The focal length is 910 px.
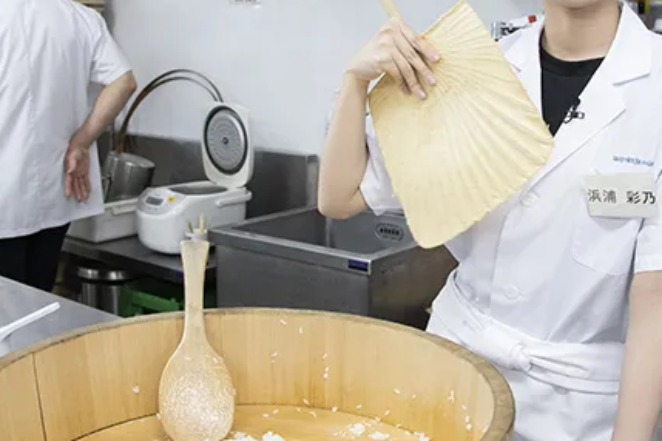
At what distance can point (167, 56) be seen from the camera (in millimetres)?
3725

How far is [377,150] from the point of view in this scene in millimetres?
1317

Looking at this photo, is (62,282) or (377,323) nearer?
(377,323)

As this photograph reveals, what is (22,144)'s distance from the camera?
294 cm

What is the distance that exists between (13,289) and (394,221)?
1.17 metres

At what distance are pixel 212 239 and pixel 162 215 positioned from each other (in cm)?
28

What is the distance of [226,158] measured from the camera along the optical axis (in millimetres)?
3177

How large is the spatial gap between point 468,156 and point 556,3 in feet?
0.90

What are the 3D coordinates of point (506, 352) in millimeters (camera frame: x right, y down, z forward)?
(249, 186, 1289)

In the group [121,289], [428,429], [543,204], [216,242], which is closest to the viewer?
[428,429]

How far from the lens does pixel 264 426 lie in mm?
1060

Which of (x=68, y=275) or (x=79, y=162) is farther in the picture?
(x=68, y=275)

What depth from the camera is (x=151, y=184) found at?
3776 mm

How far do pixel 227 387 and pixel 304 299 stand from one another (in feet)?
4.57

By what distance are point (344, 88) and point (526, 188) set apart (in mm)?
290

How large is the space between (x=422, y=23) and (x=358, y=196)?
5.28 ft

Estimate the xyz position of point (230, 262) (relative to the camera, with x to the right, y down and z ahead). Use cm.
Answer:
(-28, 12, 261)

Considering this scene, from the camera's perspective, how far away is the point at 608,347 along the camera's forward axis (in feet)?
4.18

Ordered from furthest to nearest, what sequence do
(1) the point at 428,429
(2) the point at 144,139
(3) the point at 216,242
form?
1. (2) the point at 144,139
2. (3) the point at 216,242
3. (1) the point at 428,429

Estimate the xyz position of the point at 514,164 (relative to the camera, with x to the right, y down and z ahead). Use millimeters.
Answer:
(227, -69, 1116)

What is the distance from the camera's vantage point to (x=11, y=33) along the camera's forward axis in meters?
2.89

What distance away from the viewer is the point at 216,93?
3515 millimetres

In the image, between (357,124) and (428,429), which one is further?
(357,124)
